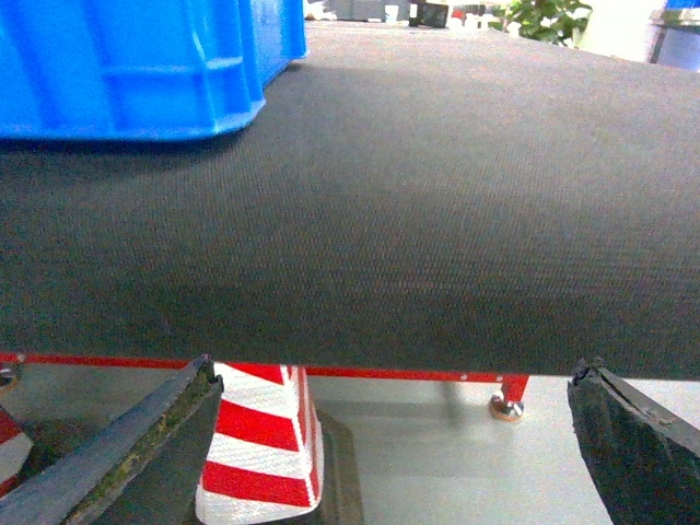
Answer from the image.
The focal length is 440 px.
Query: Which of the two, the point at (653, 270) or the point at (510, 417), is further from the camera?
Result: the point at (510, 417)
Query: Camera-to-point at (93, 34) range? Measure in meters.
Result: ~0.166 metres
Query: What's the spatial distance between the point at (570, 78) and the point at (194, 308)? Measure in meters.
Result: ~0.441 metres
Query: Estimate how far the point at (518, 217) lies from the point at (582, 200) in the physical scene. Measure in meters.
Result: ~0.033 metres
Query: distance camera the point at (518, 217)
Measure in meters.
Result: ~0.176 metres
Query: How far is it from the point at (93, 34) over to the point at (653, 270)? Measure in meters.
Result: ~0.233 metres
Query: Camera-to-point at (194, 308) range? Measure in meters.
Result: ~0.168 metres
